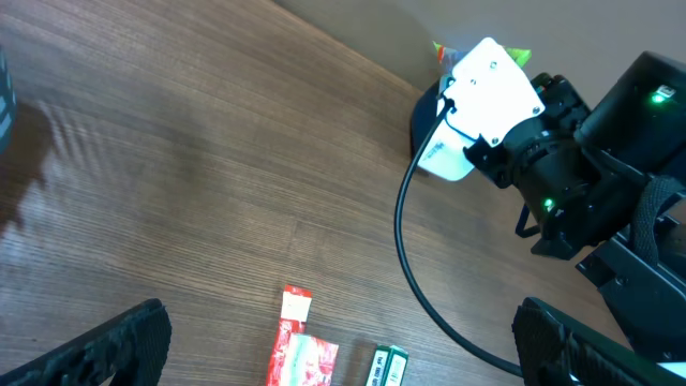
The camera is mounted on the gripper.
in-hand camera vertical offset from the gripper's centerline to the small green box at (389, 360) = Down: 24.8 cm.
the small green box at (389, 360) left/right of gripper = Right.
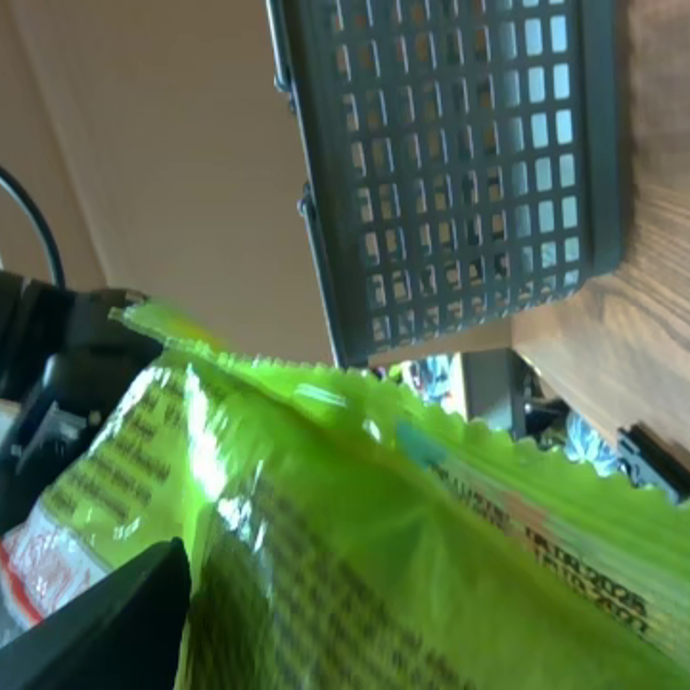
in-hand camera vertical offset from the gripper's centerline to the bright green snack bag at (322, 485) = Up: 1.1 cm.
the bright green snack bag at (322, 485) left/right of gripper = Left.
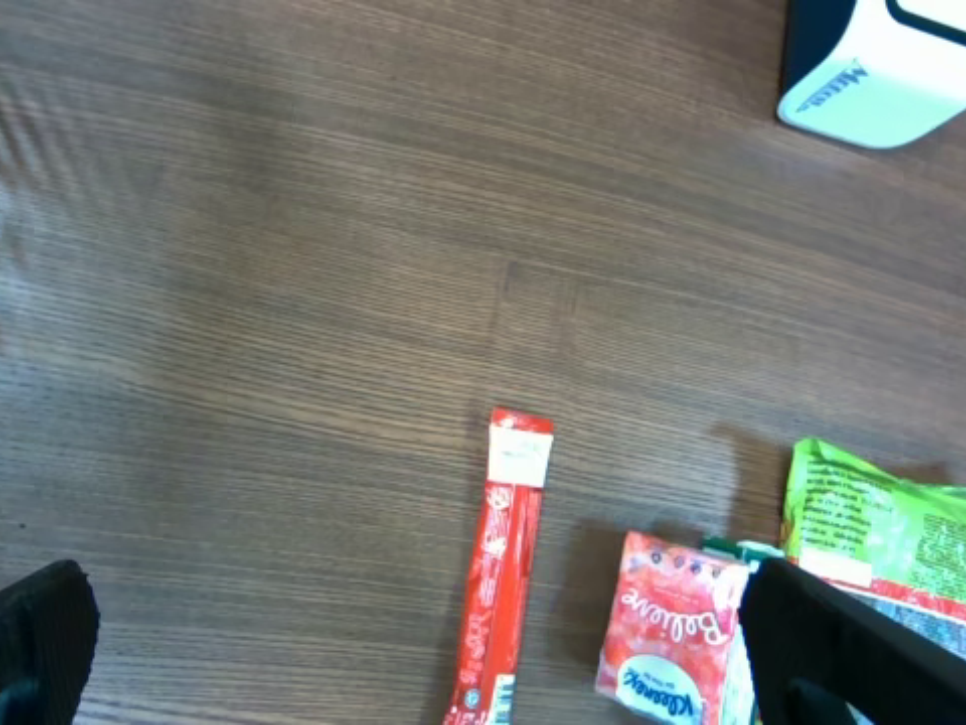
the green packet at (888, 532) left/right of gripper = Right.
